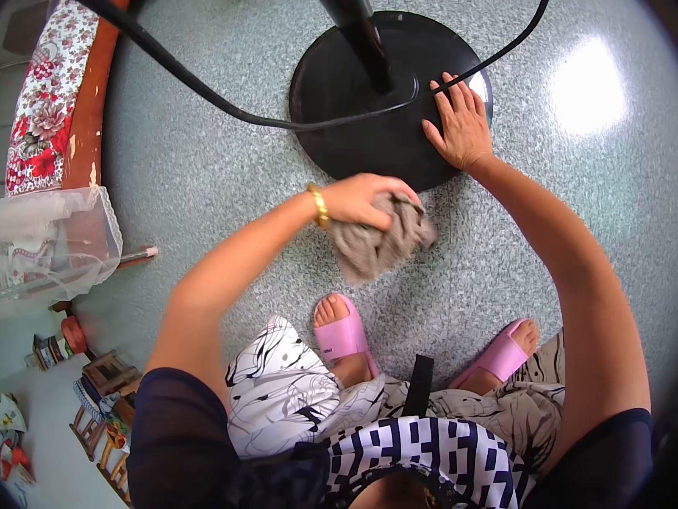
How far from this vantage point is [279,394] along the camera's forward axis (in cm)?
23.6

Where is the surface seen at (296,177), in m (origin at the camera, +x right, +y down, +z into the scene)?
(-0.081, -0.150, 0.492)

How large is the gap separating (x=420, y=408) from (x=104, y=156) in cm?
146.8

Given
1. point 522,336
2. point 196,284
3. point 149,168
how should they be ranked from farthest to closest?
point 149,168 > point 522,336 > point 196,284

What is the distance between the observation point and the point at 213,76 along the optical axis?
50.2 cm

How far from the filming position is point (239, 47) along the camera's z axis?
1.522ft

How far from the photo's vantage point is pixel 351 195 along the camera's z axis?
0.313 metres

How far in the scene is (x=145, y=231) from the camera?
28.66 inches

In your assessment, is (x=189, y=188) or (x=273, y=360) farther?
(x=189, y=188)

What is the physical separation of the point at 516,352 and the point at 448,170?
36.5cm

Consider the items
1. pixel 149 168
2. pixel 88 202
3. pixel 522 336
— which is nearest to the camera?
pixel 522 336

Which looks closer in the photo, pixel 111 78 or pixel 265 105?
pixel 265 105

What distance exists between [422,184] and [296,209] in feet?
0.895

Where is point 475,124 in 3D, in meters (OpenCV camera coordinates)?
(0.206, -0.190, 0.316)

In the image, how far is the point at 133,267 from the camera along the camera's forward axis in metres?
0.798

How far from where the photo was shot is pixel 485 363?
0.419 m

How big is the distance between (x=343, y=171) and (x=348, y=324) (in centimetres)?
28.6

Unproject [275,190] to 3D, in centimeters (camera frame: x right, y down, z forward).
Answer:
(-12.9, -13.1, 51.2)

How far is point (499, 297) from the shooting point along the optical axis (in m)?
0.421

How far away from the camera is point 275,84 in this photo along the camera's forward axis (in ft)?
1.509

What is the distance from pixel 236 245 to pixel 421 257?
31.2 cm

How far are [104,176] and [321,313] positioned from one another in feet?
3.928

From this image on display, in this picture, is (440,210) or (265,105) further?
(265,105)
